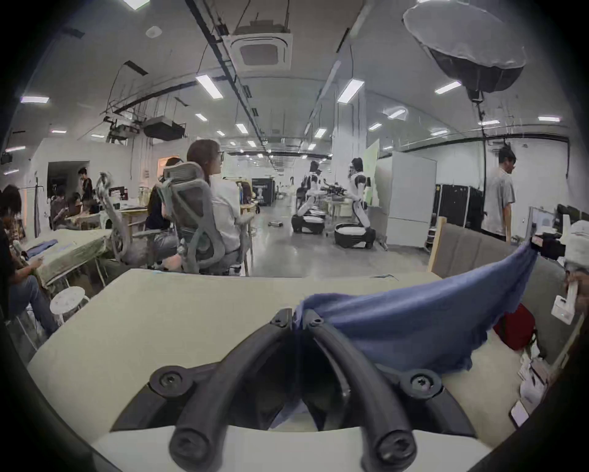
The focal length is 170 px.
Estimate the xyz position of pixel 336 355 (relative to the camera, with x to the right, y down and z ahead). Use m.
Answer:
(0.019, 0.054, 0.066)

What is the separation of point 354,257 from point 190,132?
7214mm

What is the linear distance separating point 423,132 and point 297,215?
7.148m

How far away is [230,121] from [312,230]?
590.3 cm

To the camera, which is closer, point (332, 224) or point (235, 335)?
point (235, 335)

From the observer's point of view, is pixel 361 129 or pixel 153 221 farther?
pixel 361 129

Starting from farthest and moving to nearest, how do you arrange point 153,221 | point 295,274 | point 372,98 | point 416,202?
1. point 372,98
2. point 416,202
3. point 295,274
4. point 153,221

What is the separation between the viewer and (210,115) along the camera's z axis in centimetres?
539.3

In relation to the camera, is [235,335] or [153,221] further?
[153,221]

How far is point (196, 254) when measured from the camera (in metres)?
1.063

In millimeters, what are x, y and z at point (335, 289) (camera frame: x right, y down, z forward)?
(193, 254, 803)

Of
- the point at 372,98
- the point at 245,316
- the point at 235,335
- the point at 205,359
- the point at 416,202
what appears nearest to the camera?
the point at 205,359

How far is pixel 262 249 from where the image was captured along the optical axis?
2.790 m

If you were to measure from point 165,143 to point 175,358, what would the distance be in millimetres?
7572

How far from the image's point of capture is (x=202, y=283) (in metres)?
0.766

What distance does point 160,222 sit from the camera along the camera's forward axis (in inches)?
43.50

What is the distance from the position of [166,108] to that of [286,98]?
4588 millimetres

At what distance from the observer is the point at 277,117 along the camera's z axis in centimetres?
646.0

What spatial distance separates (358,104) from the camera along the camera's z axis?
4.758 meters

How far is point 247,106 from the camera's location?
16.499 ft

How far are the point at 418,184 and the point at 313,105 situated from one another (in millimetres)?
5348

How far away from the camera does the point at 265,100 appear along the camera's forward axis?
5.441m

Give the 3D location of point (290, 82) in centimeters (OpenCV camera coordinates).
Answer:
(-15.1, -530.0, 451.1)
